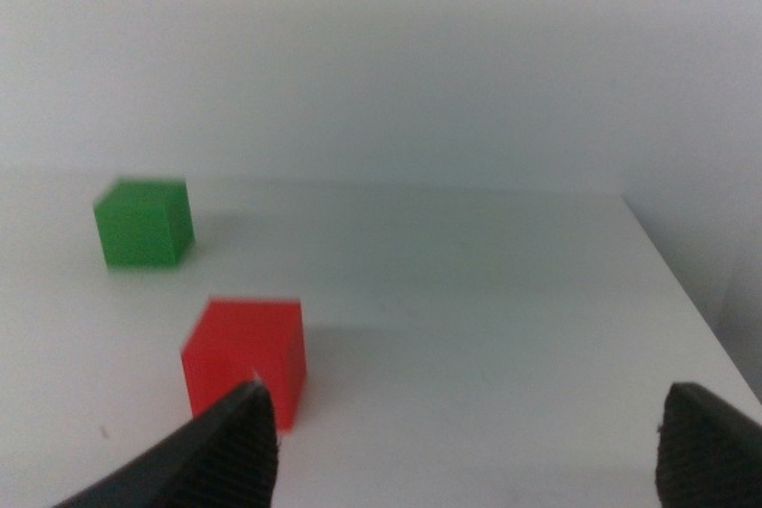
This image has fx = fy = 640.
If the gripper swept sideways toward the red cube near 244,346, which of its sides, left or right, would the gripper reach first, as seen from the camera?
right
In the camera's view, shifting the gripper which way, left or right, would widen the sideways gap to the red cube near 244,346?
right
